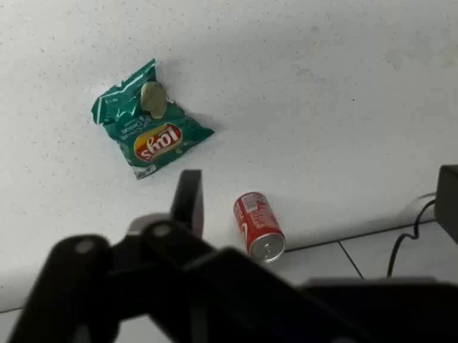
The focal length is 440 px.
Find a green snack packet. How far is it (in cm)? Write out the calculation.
Position in the image: (154, 133)
Edges: (121, 83), (177, 158)
Span in pixels = √((177 − 121)² + (158 − 83)²) = 94 px
Real span ≈ 12.4 cm
Distance from the camera = focal length × real span ÷ span in pixels = 440 × 12.4 ÷ 94 = 58.0 cm
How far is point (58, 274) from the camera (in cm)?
9.5
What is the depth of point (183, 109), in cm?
59.9
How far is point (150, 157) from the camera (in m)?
0.561
